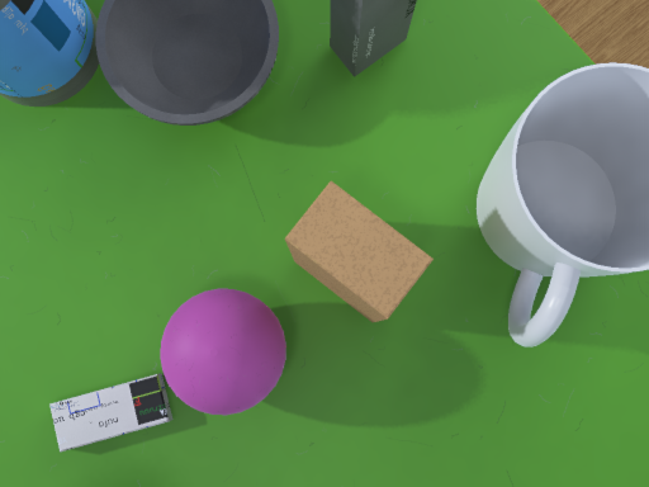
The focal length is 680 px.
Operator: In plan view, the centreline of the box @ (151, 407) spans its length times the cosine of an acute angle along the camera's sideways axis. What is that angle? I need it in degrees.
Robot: 15
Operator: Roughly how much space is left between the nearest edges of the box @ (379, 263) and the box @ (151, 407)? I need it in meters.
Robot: 0.086
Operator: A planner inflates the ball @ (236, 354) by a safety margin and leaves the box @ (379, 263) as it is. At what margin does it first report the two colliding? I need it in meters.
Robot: 0.025
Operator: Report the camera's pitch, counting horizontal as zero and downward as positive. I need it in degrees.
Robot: 82
